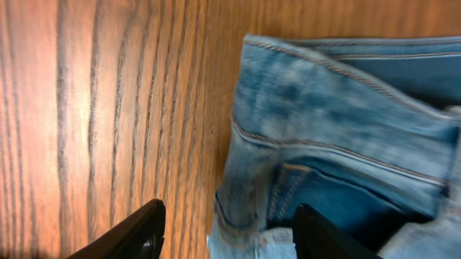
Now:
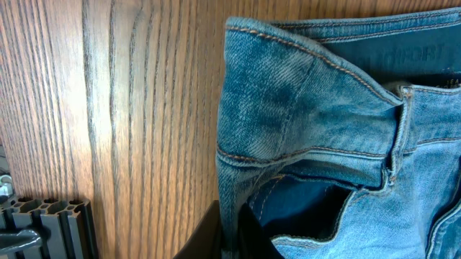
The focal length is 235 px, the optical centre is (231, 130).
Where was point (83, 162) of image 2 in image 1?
[49, 206]
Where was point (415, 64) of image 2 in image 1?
out of view
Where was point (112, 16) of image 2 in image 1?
[97, 20]
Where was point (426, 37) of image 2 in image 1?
out of view
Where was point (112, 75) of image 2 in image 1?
[93, 93]
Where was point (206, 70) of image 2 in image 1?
[216, 89]
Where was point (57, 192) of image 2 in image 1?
[7, 250]
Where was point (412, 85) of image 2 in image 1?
out of view
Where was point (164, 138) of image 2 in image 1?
[159, 175]
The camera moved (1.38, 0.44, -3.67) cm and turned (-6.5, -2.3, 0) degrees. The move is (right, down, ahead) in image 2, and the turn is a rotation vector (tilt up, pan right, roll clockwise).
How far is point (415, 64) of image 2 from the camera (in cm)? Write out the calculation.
Same point in image 1: out of view, so can't triangulate
Depth ≈ 16.0 cm
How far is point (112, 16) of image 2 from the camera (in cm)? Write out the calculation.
Same point in image 1: (97, 20)
Lens distortion: small
Corrected for the turn = (97, 20) rotated by (6.5, 2.3, 0) degrees = (101, -11)
Shift in y = -11 - 16 = -27 px
Pixels from centre = -11 - 130 = -141 px
Depth = (focal length * move down - pixels from centre * move ahead) / shift = (235 * 0.44 - (-141) * (-3.67)) / (-27) = (103.4 - 517.47) / (-27) = -414.07 / (-27) = 15.3 cm
